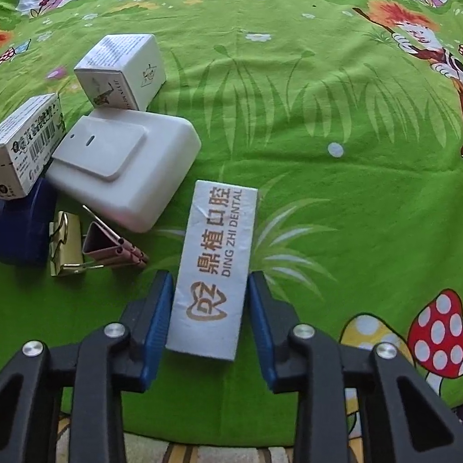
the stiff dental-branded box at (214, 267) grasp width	29 millimetres.
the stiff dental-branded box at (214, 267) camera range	116 millimetres.
